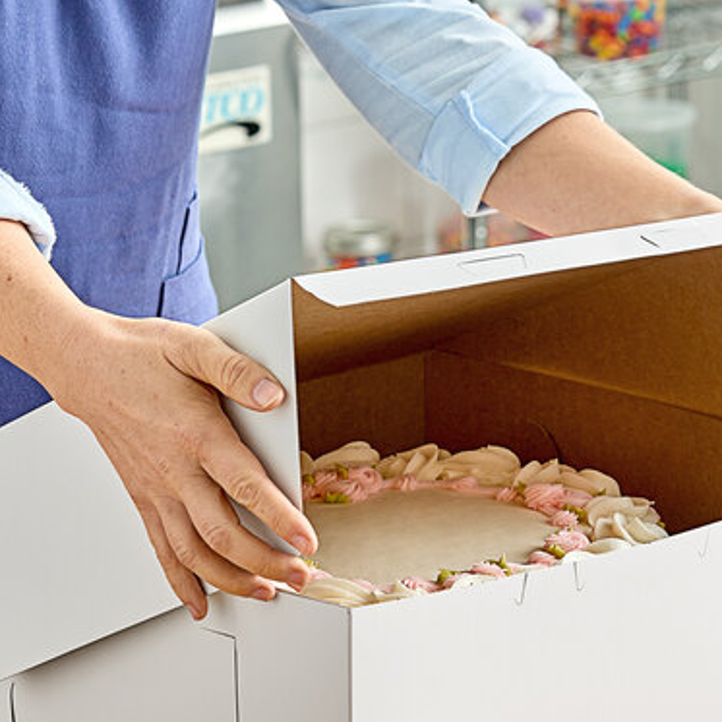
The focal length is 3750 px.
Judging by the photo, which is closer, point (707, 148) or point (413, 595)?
point (413, 595)

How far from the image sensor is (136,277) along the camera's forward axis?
2.92m

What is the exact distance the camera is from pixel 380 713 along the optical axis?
5.78 ft

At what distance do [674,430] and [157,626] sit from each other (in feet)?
1.68

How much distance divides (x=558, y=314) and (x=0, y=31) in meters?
0.46

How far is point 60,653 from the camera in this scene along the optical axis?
6.63ft

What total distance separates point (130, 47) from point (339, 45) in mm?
155

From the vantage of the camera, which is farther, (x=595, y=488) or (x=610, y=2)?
(x=610, y=2)

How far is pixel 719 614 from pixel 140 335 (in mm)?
350

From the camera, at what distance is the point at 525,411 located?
251cm

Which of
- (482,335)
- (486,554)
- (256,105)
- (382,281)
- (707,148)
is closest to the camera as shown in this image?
(382,281)

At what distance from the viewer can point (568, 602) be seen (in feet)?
6.07

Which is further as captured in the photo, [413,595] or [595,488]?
[595,488]

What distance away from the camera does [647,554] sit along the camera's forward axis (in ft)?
6.21

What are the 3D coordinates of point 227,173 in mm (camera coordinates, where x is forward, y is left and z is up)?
(5209, 185, 260)

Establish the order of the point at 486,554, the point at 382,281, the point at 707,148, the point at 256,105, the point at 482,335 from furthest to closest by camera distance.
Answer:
the point at 707,148 → the point at 256,105 → the point at 482,335 → the point at 486,554 → the point at 382,281

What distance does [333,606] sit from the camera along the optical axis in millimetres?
1721

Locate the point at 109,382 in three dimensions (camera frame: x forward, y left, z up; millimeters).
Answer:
(1840, 123, -10)

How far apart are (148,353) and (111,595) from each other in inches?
6.8

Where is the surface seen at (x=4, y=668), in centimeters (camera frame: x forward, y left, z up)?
(207, 20, -17)

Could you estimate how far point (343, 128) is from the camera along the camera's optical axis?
245 inches

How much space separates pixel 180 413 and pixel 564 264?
0.21 meters

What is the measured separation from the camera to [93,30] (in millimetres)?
2715
